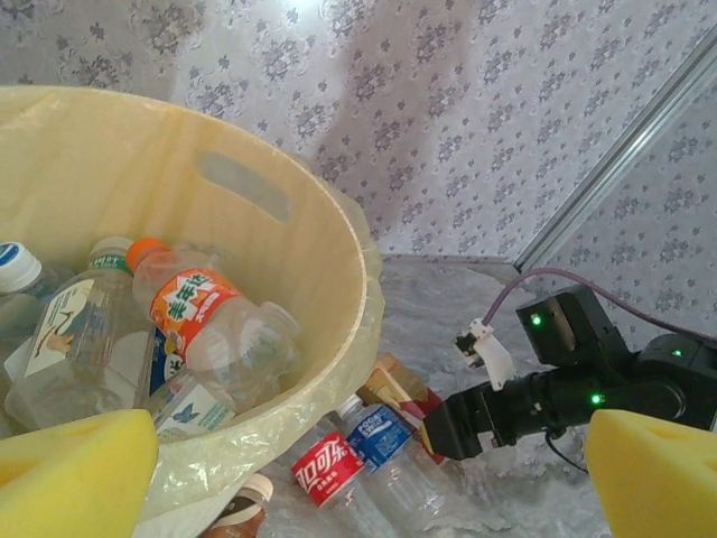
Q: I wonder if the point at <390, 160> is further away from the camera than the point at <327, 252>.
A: Yes
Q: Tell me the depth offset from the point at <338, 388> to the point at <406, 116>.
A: The point at <406, 116> is 0.380 m farther back.
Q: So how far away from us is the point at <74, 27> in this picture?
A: 0.397 m or so.
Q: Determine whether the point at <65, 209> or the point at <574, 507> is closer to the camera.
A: The point at <65, 209> is closer.
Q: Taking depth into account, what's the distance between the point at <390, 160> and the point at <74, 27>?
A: It's about 0.400 m.
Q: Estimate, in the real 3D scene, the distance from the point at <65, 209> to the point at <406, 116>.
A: My estimate is 0.425 m.
